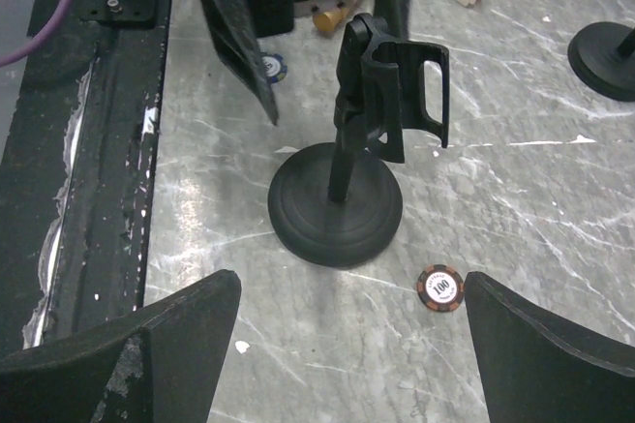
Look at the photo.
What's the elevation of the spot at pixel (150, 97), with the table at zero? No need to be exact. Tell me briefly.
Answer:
Relative to the table, the height of the spot at pixel (150, 97) is 0.00 meters.
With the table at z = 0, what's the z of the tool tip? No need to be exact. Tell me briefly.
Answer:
The fingertips are 0.18 meters off the table.
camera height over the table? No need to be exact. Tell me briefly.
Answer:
The camera is 0.33 meters above the table.
